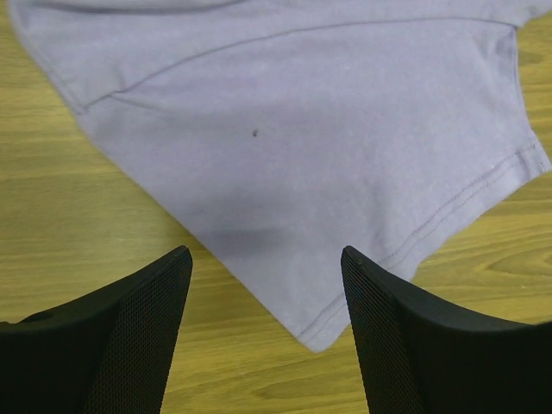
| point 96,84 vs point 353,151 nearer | point 96,84 |
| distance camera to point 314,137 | 18.4 cm |
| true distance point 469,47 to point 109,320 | 21.5 cm |
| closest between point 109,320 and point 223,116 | point 109,320 |
